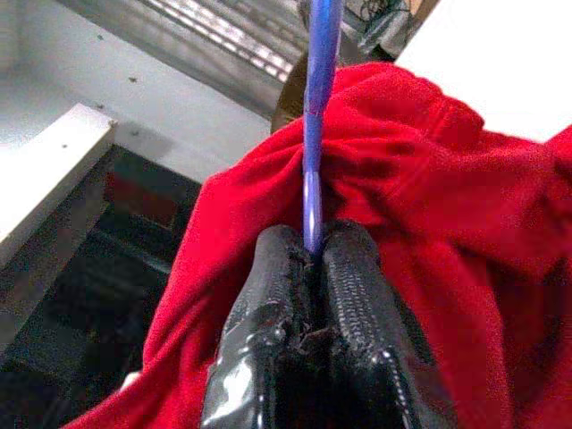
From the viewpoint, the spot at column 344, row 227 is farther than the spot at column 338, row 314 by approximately 3cm.
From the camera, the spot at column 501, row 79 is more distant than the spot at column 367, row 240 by 21cm.
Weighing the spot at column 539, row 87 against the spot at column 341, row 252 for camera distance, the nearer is the spot at column 341, row 252.
